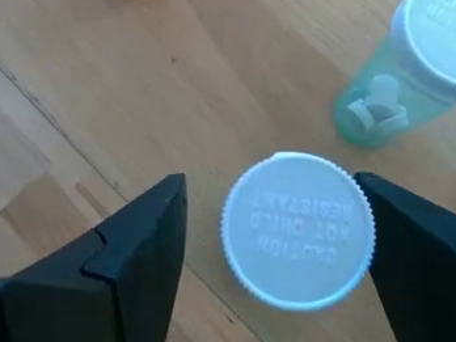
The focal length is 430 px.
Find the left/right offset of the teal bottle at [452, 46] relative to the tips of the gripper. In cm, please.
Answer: right 3.2 cm
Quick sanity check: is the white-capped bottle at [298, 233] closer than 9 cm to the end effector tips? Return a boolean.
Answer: true
